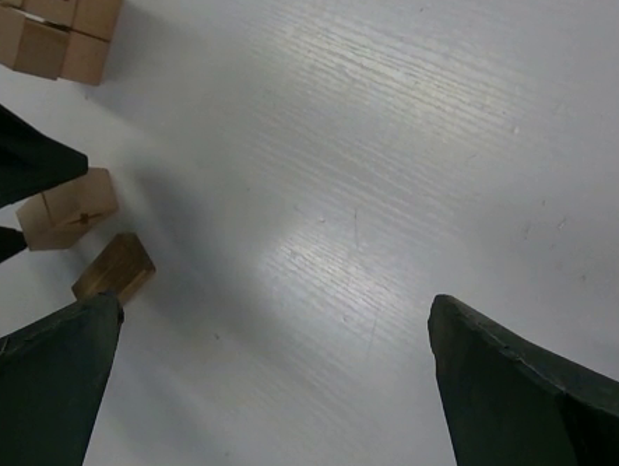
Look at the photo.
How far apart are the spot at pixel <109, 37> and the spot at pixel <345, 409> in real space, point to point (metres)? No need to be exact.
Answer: ~0.27 metres
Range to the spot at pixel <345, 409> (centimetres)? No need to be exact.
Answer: Roughly 27 centimetres.
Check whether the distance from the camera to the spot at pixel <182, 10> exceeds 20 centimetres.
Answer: yes
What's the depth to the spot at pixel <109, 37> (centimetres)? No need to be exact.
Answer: The spot at pixel <109, 37> sits about 35 centimetres away.
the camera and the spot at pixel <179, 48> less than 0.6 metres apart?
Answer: yes
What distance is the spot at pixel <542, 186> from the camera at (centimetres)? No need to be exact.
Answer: It's roughly 23 centimetres from the lens.
